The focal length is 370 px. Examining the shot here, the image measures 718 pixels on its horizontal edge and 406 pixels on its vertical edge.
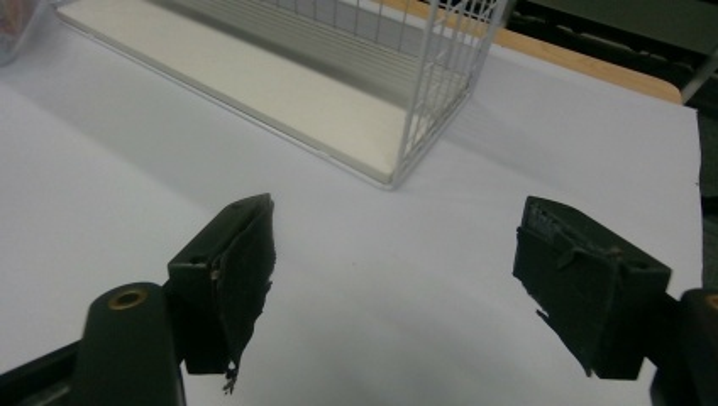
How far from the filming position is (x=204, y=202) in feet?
0.813

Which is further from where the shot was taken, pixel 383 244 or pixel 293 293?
pixel 383 244

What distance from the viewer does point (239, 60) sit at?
34.4 cm

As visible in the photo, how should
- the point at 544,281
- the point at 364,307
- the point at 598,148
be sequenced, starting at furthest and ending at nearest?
the point at 598,148 → the point at 364,307 → the point at 544,281

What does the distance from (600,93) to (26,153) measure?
0.510m

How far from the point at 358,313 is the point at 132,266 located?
0.134 metres

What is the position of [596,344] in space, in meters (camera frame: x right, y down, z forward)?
(0.047, 0.028, 0.072)

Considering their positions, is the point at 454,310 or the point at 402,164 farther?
the point at 402,164

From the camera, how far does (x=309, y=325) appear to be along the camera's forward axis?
0.657 feet

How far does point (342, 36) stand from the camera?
15.24 inches

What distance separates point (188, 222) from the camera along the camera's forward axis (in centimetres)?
23.6

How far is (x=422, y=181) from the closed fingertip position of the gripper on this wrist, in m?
0.171

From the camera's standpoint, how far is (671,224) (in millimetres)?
273

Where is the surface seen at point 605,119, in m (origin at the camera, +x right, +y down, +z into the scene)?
(0.238, -0.080, 0.352)

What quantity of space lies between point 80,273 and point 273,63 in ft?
0.762

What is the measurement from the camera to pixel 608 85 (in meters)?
0.392

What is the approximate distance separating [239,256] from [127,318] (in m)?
0.023

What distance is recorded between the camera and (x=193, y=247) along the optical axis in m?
0.072

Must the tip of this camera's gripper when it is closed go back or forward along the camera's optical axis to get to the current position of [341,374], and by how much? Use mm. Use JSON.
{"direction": "forward", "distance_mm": 73}

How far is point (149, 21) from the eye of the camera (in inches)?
14.86

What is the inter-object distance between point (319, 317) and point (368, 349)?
32mm

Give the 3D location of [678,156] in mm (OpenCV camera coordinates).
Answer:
(286, -41, 326)

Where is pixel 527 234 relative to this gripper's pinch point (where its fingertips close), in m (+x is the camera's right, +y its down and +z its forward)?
(0.034, 0.002, -0.018)

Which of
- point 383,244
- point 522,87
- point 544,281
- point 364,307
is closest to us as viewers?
point 544,281

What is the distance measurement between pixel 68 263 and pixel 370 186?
19.1cm

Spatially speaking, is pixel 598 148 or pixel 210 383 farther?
pixel 598 148

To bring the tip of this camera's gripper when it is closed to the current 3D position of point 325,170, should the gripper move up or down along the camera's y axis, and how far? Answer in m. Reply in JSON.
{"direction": "up", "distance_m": 0.031}
